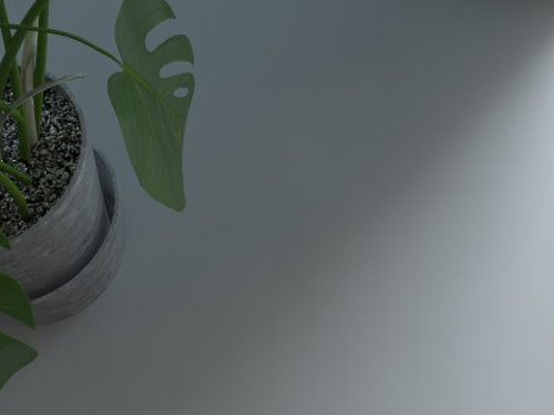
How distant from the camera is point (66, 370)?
164 cm

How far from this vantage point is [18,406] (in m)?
1.62

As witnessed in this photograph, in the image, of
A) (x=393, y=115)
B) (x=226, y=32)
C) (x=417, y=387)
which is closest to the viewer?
(x=417, y=387)

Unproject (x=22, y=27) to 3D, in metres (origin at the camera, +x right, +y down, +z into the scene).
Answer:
(-0.24, -0.17, 1.06)

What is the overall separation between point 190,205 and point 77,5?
47 cm

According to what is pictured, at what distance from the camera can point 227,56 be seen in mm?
1857

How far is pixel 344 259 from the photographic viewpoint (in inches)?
64.9

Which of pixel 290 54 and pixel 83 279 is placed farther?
pixel 290 54

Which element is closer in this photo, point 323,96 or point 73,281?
point 73,281

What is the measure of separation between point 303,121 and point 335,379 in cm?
43

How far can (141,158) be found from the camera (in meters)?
1.08

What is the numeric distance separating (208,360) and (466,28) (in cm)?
67

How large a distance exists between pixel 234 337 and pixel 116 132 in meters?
0.42

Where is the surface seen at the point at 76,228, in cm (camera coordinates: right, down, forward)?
(-27, 3, 152)

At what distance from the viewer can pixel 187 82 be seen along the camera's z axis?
121 centimetres

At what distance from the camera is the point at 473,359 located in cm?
155

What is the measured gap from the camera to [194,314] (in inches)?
64.8

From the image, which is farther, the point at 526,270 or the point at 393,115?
the point at 393,115

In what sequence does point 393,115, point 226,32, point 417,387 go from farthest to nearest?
1. point 226,32
2. point 393,115
3. point 417,387

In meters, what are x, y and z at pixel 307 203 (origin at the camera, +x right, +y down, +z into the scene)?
(0.05, -0.01, 1.70)

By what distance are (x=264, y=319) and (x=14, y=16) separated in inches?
29.5

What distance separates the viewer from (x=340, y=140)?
5.73 feet

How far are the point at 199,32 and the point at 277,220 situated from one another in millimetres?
391
